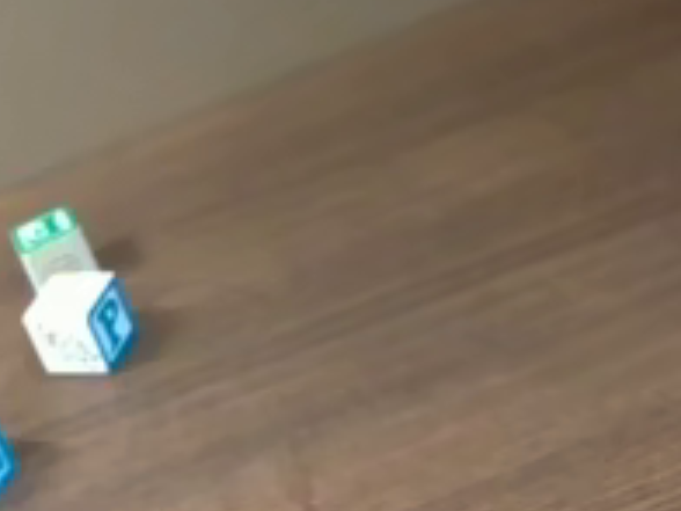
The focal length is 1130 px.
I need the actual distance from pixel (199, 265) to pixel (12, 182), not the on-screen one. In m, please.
0.179 m.
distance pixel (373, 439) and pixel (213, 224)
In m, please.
0.173 m.
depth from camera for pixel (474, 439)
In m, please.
0.374 m.
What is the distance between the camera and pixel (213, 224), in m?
0.526 m.
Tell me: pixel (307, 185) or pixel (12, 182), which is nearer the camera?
Pixel (307, 185).
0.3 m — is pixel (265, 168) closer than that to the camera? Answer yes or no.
No.
